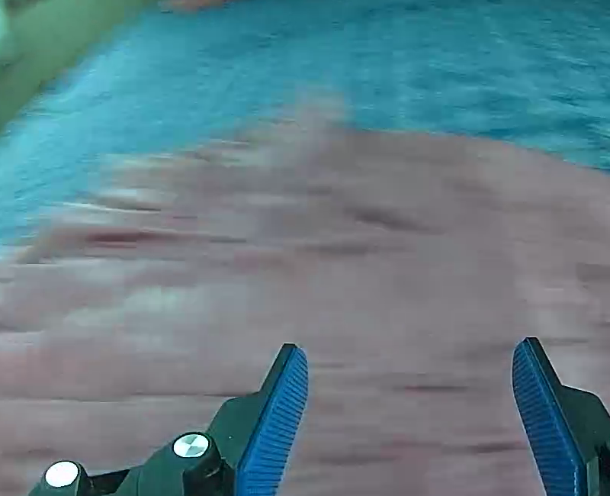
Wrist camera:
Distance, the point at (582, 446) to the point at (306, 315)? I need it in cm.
My estimate is 15.0 centimeters.

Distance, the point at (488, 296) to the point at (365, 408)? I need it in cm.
My estimate is 6.9 centimeters.

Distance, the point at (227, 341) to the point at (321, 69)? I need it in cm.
My estimate is 37.9 centimeters.

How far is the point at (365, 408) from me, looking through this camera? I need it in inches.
Depth: 6.6 inches.

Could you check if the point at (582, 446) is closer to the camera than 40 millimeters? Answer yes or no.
no

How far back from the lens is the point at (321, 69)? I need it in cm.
The point at (321, 69) sits about 50.0 centimeters away.

